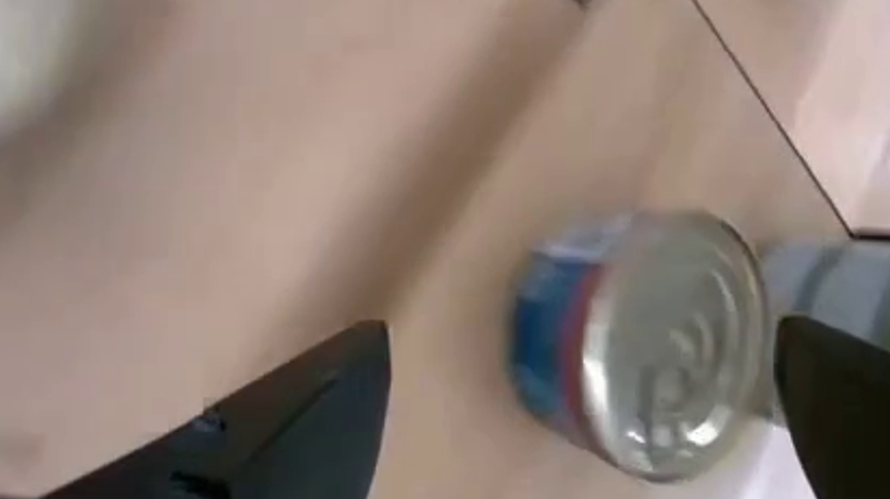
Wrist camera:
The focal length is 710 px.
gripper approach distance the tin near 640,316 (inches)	4
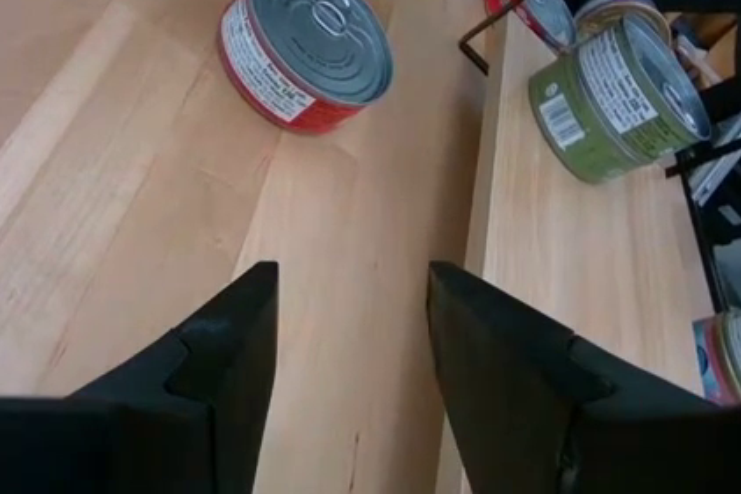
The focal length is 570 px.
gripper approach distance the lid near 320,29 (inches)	7
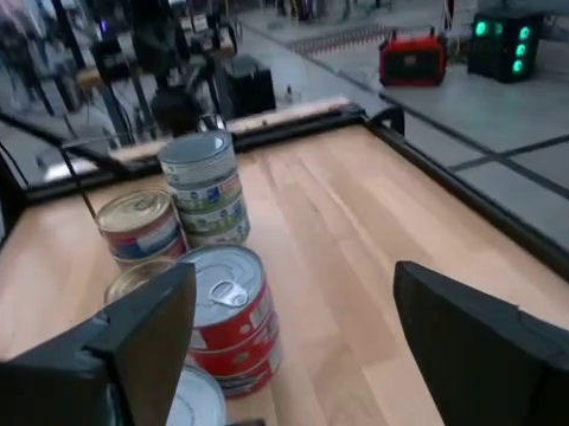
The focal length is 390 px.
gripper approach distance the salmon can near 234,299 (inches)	6
